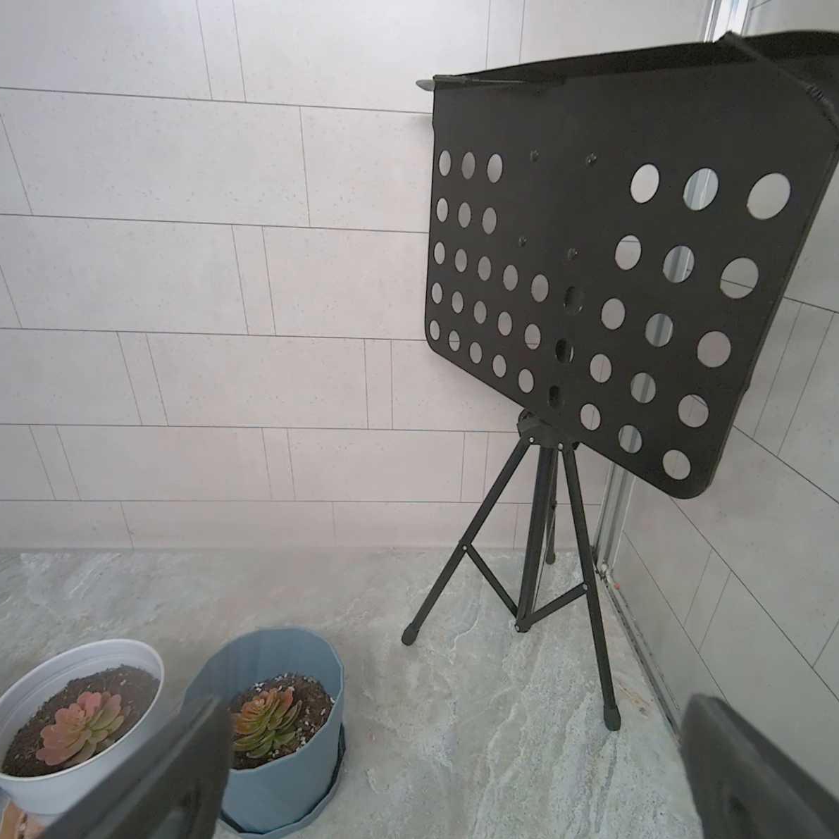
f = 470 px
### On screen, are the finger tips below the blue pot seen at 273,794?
no

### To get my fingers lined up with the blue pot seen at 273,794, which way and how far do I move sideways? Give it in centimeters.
left: 15.3

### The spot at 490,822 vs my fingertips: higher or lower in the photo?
lower

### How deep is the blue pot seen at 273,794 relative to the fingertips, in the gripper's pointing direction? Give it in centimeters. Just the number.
17.0

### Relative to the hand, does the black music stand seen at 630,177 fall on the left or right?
right

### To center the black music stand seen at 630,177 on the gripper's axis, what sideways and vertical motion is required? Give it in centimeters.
right: 12.7, up: 9.8

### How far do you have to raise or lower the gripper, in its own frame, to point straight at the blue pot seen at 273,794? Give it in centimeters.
down: 33.1

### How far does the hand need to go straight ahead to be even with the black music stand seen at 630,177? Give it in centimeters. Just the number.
33.5

